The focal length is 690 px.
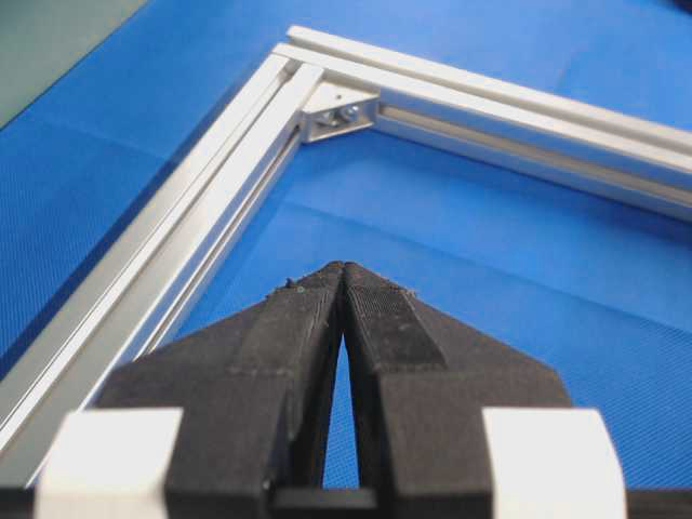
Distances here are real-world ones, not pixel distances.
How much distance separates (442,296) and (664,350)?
8.8 cm

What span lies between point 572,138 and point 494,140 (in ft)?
0.123

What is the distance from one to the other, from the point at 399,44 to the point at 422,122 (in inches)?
3.49

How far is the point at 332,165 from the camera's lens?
0.331 meters

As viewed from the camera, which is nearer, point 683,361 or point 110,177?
point 683,361

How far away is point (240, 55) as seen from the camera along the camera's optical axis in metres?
0.391

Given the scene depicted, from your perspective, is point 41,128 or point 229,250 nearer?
point 229,250

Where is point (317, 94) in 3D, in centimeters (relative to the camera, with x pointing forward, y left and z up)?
(34.2, 0.8, 8.0)

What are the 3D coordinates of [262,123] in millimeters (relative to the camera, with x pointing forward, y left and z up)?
(315, 33, 60)

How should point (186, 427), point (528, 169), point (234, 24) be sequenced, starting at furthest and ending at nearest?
point (234, 24)
point (528, 169)
point (186, 427)

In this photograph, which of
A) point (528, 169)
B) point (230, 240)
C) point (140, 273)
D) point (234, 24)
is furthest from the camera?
point (234, 24)

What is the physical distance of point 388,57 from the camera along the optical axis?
355 millimetres

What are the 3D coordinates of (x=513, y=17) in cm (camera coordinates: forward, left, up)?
(43.8, -11.4, 15.2)

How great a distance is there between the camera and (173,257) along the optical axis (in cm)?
25.1

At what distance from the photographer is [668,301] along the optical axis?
28.4 centimetres

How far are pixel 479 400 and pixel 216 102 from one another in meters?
0.315

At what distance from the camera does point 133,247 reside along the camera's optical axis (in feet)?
0.828

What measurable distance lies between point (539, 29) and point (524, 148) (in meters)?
0.139

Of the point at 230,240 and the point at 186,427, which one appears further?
the point at 230,240

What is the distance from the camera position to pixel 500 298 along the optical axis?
11.03 inches

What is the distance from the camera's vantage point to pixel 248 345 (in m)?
0.086

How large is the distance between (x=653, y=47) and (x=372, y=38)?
0.576 ft

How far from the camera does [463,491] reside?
0.060m
